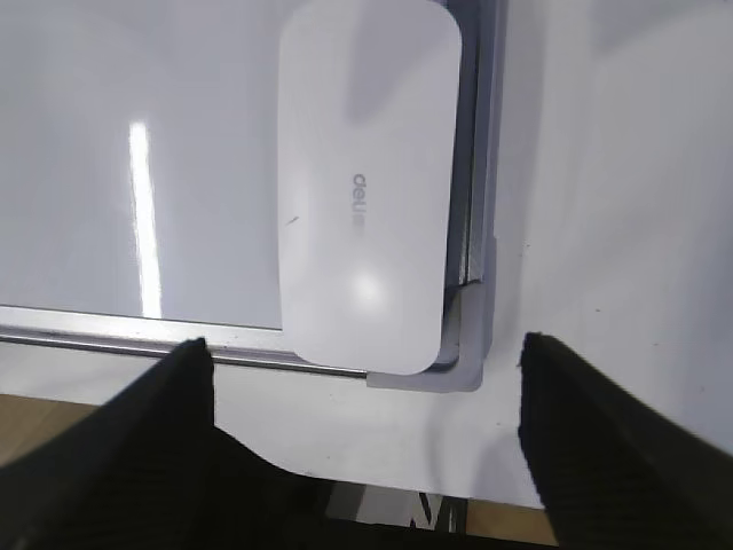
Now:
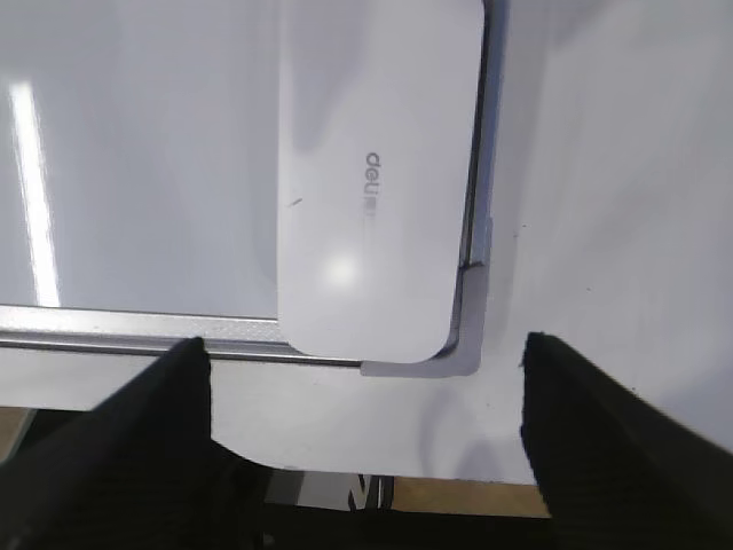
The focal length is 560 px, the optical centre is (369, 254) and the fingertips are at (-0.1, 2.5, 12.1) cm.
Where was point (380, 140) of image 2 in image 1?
[364, 162]
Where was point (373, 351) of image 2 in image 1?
[366, 359]
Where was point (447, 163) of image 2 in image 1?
[427, 181]
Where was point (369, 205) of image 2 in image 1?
[357, 222]
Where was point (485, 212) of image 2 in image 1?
[481, 230]
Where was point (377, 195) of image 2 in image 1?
[364, 213]
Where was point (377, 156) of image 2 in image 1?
[363, 177]
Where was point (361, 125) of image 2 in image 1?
[347, 148]
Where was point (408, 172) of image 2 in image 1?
[391, 191]
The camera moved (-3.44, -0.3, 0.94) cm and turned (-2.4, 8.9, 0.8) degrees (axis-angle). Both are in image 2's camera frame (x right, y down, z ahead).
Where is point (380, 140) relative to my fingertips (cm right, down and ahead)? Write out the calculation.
Same point in image 1: (364, 162)
Lens distortion: small
Corrected for the turn = (364, 162) rotated by (2.4, -8.9, -0.8) degrees = (274, 137)
Parallax in x = 274 - 380 = -106 px
Pixels from centre = 274 - 369 = -95 px
Depth = (focal length * move right - pixels from centre * move ahead) / parallax = (560 * (-3.44) - (-95) * 0.94) / (-106) = (-1926.4 - (-89.3)) / (-106) = -1837.1 / (-106) = 17.3 cm
Right of the camera = (x - centre x) * depth / focal length = (380 - 369) * 17.3 / 560 = 0.3 cm
Down from the camera = (y - centre y) * depth / focal length = (140 - 254) * 17.3 / 560 = -3.5 cm
Offset = (right, down, depth) - fingertips = (0.3, -3.5, 17.3) - (-0.1, 2.5, 12.1) = (0.4, -6.0, 5.2) cm
Is that point where the fingertips would close? no
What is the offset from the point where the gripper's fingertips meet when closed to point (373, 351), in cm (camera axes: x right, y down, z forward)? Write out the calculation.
Same point in image 1: (366, 359)
Lens distortion: small
Corrected for the turn = (366, 359) rotated by (2.4, -8.9, -0.8) degrees = (280, 337)
Parallax in x = 280 - 373 = -93 px
Pixels from centre = 280 - 369 = -89 px
Depth = (focal length * move right - pixels from centre * move ahead) / parallax = (560 * (-3.44) - (-89) * 0.94) / (-93) = (-1926.4 - (-83.66)) / (-93) = -1842.74 / (-93) = 19.8 cm
Right of the camera = (x - centre x) * depth / focal length = (373 - 369) * 19.8 / 560 = 0.1 cm
Down from the camera = (y - centre y) * depth / focal length = (351 - 254) * 19.8 / 560 = 3.4 cm
Offset = (right, down, depth) - fingertips = (0.1, 3.4, 19.8) - (-0.1, 2.5, 12.1) = (0.2, 0.9, 7.7) cm
Is that point where the fingertips would close? no
